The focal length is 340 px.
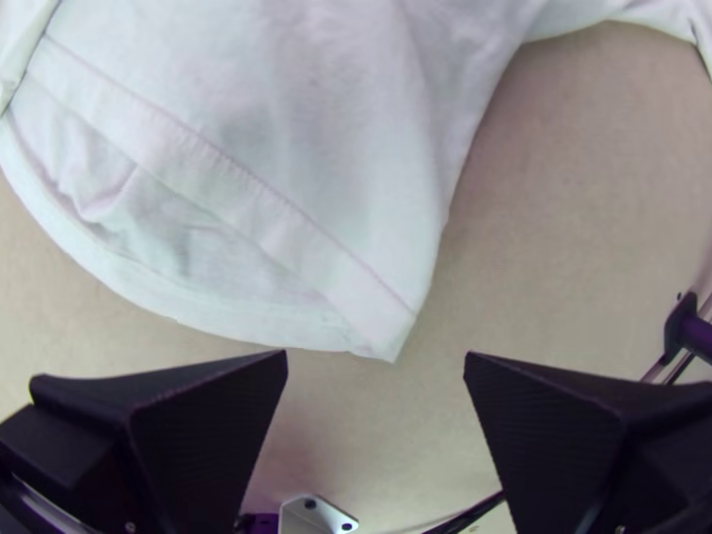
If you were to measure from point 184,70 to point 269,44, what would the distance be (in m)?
0.04

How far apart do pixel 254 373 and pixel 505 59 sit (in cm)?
15.6

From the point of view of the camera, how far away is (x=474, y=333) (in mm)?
157

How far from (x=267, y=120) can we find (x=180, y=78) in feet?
0.14

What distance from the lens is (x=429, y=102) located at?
0.12 metres

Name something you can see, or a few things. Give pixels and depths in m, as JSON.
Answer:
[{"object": "t-shirt", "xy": [320, 177], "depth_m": 0.129}]

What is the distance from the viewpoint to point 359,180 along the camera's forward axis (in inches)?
5.17

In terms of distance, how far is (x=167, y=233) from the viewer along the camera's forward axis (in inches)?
5.05

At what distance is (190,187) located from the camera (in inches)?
4.89

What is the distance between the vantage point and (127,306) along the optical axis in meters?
0.14

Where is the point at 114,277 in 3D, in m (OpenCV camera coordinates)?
(-0.113, 0.004, 0.130)

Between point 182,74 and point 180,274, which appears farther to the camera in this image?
point 180,274

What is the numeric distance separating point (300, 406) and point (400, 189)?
0.11 meters

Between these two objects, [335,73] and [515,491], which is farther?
[335,73]

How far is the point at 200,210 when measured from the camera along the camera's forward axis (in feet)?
0.42

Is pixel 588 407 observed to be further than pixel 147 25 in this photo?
No

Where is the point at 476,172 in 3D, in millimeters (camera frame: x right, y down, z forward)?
(50, -40, 135)

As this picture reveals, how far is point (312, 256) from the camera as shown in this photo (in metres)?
0.14
